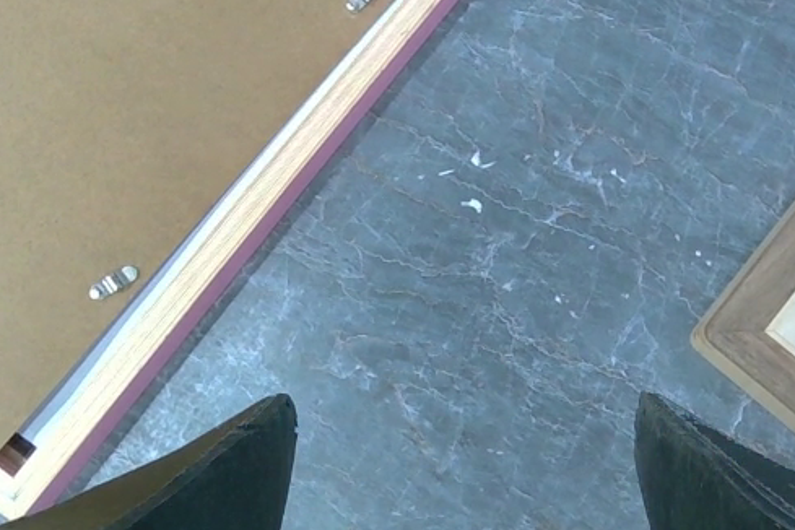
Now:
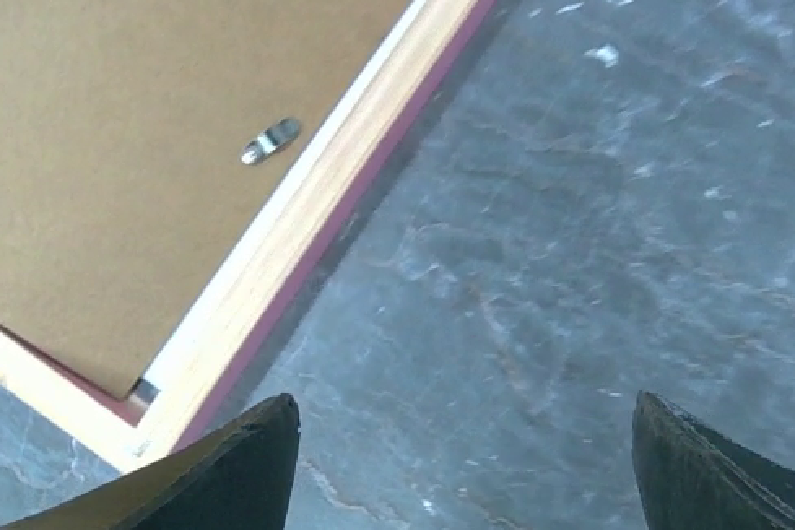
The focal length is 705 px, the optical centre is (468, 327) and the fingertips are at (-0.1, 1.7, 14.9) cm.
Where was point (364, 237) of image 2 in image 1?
[304, 348]
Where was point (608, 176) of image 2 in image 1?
[483, 291]
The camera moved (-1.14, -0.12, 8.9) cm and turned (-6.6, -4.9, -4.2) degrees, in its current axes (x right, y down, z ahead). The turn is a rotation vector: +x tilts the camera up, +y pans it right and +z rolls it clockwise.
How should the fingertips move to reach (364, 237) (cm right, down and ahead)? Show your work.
Same point in image 1: (304, 348)
Lens distortion: small
With the camera's turn undone = (304, 348) rotated by (6.6, 4.9, 4.2) degrees = (368, 257)
Disparity in y = 257 − 237 = 20 px
Pixels from centre = 257 − 327 = -70 px
Depth = (focal length × move down − pixels from centre × move ahead) ÷ disparity = (705 × (-0.12) − (-70) × 8.9) ÷ 20 = (-84.6 − (-623)) ÷ 20 = 538.4 ÷ 20 = 26.9 cm
Right of the camera = (x − centre x) × depth ÷ focal length = (364 − 468) × 26.9 ÷ 705 = -4.0 cm
Down from the camera = (y − centre y) × depth ÷ focal length = (237 − 327) × 26.9 ÷ 705 = -3.4 cm
From the fingertips = (right, down, depth) − fingertips = (-4.0, -3.4, 26.9) − (-0.1, 1.7, 14.9) = (-3.9, -5.1, 12.0) cm
Between the fingers? no
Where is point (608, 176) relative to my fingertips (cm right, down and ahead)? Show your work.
Same point in image 1: (483, 291)
Lens distortion: small
With the camera's turn undone = (483, 291) rotated by (6.6, 4.9, 4.2) degrees = (550, 212)
Disparity in x = 550 − 608 = -58 px
Pixels from centre = 550 − 468 = 82 px
Depth = (focal length × move right − pixels from centre × move ahead) ÷ disparity = (705 × (-1.14) − 82 × 8.9) ÷ (-58) = (-803.7 − 729.8) ÷ (-58) = -1533.5 ÷ (-58) = 26.4 cm
Right of the camera = (x − centre x) × depth ÷ focal length = (608 − 468) × 26.4 ÷ 705 = 5.2 cm
Down from the camera = (y − centre y) × depth ÷ focal length = (176 − 327) × 26.4 ÷ 705 = -5.7 cm
From the fingertips = (right, down, depth) − fingertips = (5.2, -5.7, 26.4) − (-0.1, 1.7, 14.9) = (5.3, -7.4, 11.5) cm
Between the fingers? no
